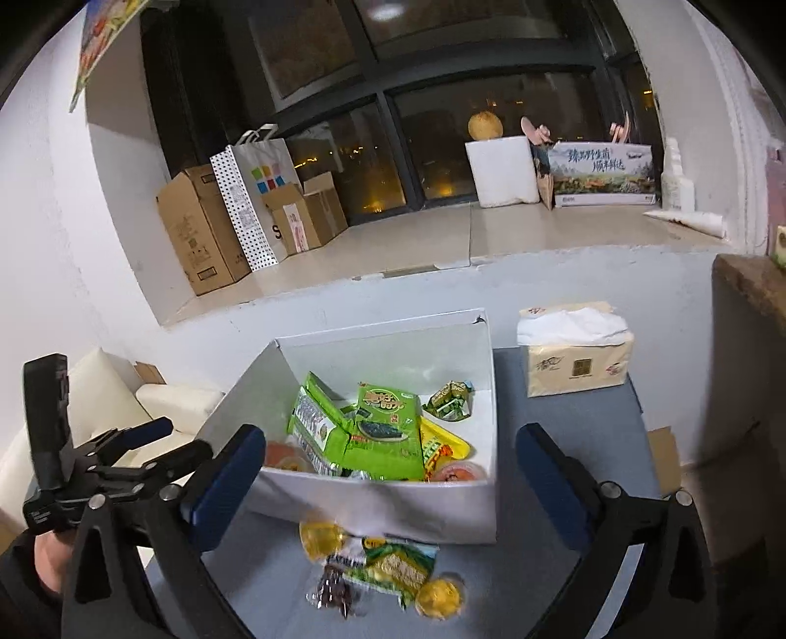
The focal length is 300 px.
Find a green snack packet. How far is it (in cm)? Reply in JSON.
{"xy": [383, 447], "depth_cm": 28.2}
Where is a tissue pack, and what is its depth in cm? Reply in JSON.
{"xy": [558, 369], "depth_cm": 29.9}
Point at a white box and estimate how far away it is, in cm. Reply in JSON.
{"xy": [418, 353], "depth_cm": 35.6}
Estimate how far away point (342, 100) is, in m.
0.727
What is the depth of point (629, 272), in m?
0.347
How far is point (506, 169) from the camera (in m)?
0.618
